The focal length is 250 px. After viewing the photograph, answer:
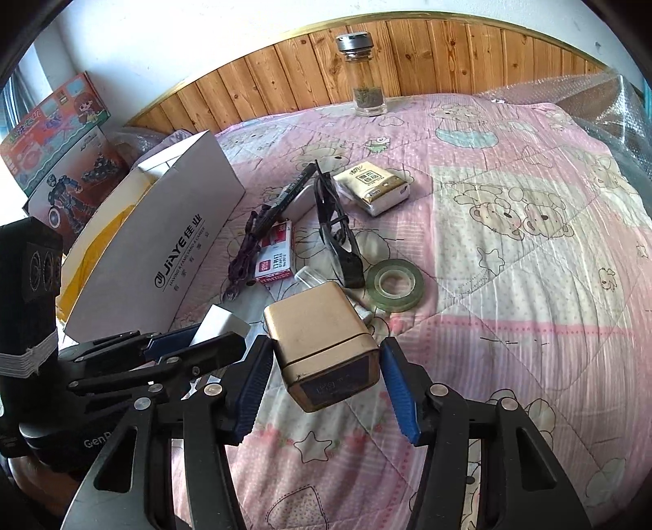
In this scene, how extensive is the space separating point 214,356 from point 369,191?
211 millimetres

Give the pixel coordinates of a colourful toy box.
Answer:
(53,151)

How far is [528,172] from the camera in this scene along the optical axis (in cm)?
23.9

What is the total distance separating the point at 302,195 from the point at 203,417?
0.854 feet

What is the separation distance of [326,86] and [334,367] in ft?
2.134

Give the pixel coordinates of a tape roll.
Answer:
[393,285]

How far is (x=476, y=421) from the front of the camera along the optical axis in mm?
60

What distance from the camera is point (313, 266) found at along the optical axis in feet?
0.802

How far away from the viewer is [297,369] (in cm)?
10.4

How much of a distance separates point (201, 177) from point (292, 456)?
1.032 feet

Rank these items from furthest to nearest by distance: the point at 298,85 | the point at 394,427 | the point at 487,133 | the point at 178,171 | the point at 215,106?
the point at 215,106, the point at 298,85, the point at 487,133, the point at 178,171, the point at 394,427

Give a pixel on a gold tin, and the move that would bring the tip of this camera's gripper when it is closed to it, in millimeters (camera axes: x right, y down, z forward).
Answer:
(322,343), offset (-3, -6, -16)

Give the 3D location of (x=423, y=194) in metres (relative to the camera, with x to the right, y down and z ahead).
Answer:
(0.112, -0.094, 0.261)

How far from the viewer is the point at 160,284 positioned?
0.763 feet

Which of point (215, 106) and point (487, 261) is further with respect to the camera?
point (215, 106)

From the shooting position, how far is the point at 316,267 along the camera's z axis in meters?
0.243

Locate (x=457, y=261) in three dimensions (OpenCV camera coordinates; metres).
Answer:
(0.118, -0.014, 0.203)

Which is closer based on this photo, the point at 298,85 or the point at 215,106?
the point at 298,85

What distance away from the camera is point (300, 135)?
44.8cm

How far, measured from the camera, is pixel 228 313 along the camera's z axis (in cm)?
14.4
